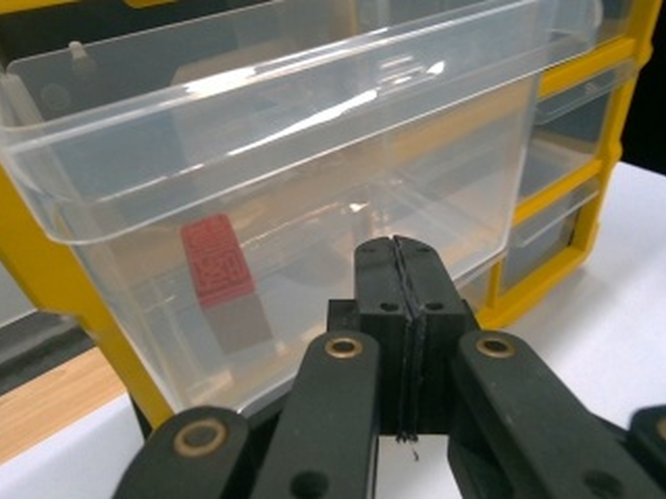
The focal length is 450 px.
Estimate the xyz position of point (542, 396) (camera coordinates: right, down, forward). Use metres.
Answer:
(0.029, 0.020, 0.062)

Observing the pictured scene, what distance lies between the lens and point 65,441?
356 millimetres

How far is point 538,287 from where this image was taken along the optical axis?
1.279 feet

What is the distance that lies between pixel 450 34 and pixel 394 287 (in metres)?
0.049

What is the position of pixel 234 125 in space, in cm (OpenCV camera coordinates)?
(-1.4, -1.8, 6.6)

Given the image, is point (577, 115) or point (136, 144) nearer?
point (136, 144)

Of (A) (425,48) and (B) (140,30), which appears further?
(B) (140,30)

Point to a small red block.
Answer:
(217, 258)

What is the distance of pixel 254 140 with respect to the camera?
0.068 m

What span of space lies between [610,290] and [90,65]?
0.440 metres

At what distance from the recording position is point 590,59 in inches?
11.46

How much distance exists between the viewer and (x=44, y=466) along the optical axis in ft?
1.121

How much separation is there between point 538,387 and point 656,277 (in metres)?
0.447

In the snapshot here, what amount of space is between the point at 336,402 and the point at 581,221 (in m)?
0.416

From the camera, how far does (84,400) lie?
0.410 meters

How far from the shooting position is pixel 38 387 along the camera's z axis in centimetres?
42.8

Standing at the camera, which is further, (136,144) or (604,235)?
(604,235)

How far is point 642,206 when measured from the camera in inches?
19.63
